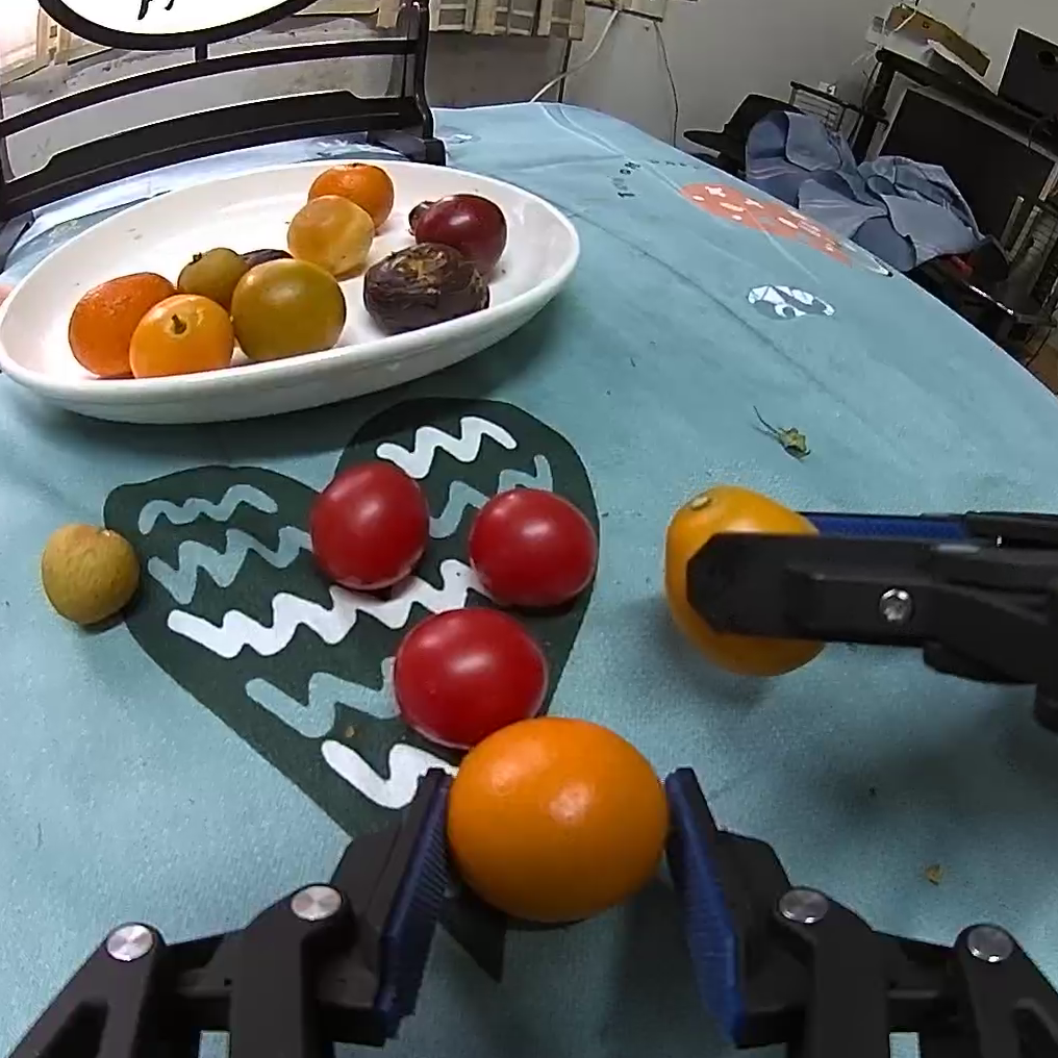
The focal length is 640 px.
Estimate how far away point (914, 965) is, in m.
0.065
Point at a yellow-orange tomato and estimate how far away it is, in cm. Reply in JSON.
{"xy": [183, 332], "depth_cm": 15.0}
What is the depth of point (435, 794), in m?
0.106
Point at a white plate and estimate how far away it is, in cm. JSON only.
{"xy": [242, 210], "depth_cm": 27.3}
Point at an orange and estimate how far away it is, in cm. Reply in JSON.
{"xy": [554, 807], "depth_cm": 9.7}
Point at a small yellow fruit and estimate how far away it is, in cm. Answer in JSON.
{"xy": [91, 568], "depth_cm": 12.5}
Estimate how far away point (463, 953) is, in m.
0.108
